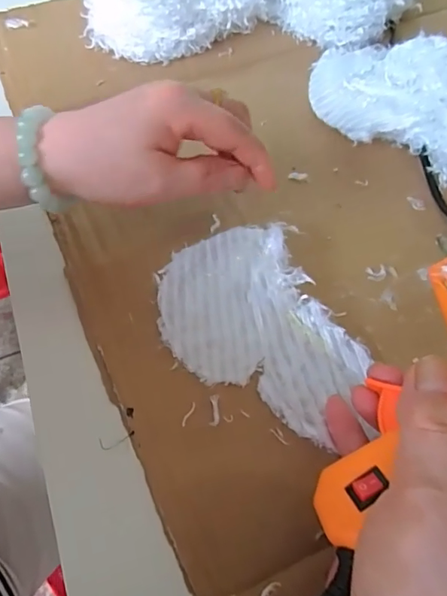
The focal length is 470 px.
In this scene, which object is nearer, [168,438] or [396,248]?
[168,438]

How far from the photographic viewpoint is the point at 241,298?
27.7cm

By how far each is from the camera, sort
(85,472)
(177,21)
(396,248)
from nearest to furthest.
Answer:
(396,248)
(177,21)
(85,472)

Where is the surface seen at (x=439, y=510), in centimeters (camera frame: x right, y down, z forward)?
(6.3, 6.3, 15.5)

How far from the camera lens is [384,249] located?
0.312 meters

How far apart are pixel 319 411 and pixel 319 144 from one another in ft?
0.684

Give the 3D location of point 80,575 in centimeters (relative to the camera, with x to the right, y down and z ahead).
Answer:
(-13.5, 24.9, 42.6)

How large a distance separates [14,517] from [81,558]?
0.246ft

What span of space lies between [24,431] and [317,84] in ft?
1.278

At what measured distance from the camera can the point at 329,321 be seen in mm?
265

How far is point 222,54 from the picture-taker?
1.381 ft

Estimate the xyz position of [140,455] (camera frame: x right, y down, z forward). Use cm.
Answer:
(-4.4, 7.7, 23.3)

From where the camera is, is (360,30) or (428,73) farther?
(360,30)

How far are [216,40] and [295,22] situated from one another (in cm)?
7.7

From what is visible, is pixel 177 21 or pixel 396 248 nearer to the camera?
pixel 396 248

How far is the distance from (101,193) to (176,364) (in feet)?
0.325

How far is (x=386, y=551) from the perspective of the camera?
0.513 feet

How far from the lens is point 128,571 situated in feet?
1.418

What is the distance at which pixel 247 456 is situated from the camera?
235 mm

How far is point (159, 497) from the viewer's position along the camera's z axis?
0.729 feet

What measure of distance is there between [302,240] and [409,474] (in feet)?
0.551

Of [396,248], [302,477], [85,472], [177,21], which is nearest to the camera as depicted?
[302,477]

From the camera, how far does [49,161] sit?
220 mm
